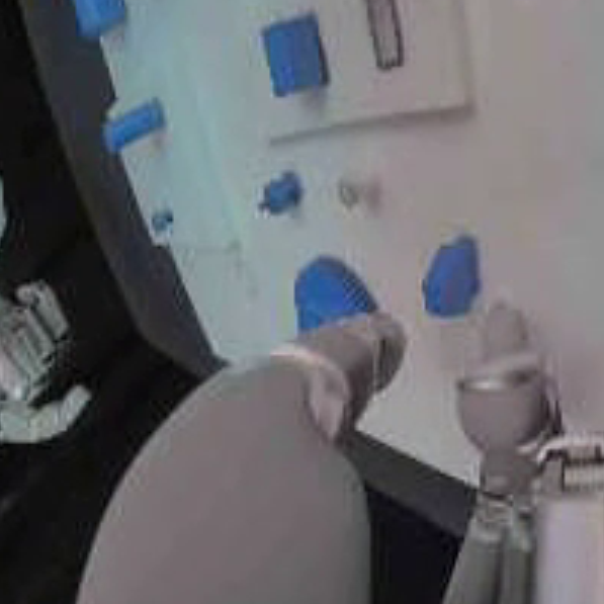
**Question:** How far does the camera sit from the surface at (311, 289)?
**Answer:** 0.221 metres.

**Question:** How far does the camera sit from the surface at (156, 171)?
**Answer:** 0.316 metres.

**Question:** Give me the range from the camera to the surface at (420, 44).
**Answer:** 0.125 metres.

